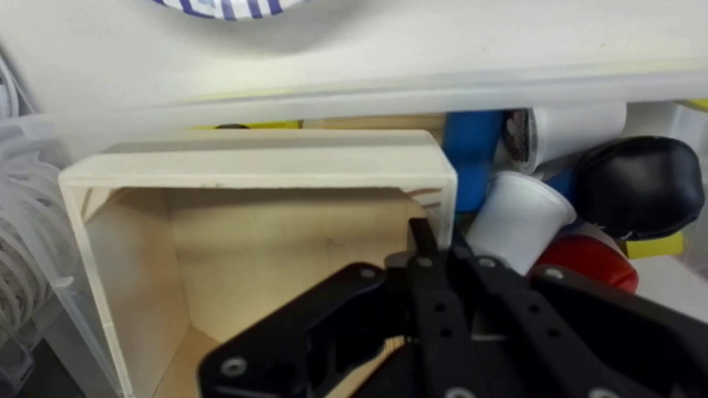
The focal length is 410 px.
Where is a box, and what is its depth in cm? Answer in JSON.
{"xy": [222, 220], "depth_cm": 21.4}
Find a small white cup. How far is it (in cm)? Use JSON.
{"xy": [524, 213], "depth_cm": 21.2}
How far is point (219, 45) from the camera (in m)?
0.22
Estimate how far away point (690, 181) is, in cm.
18.9
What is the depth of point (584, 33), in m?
0.21
